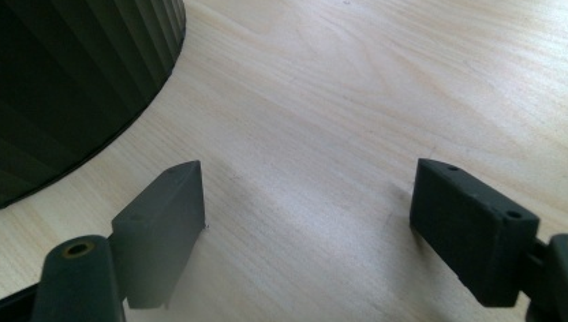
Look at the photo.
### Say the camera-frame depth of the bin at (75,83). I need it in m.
0.099

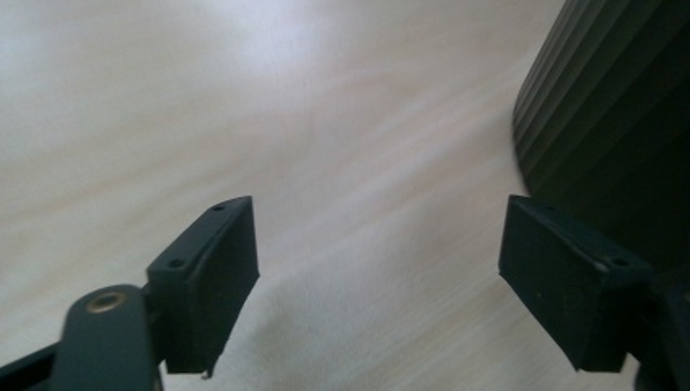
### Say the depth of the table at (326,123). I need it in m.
0.172

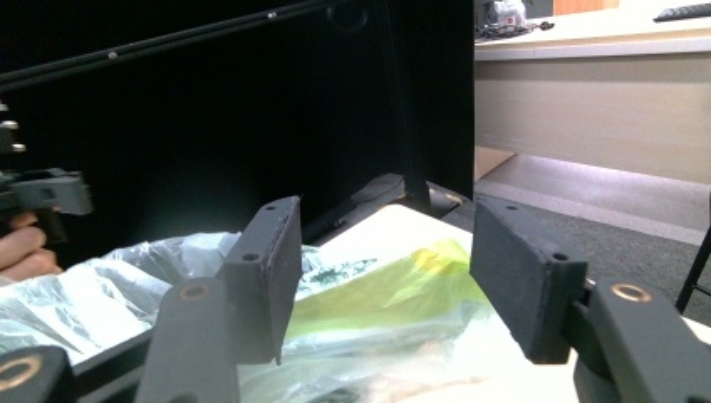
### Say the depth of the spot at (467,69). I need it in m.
1.335

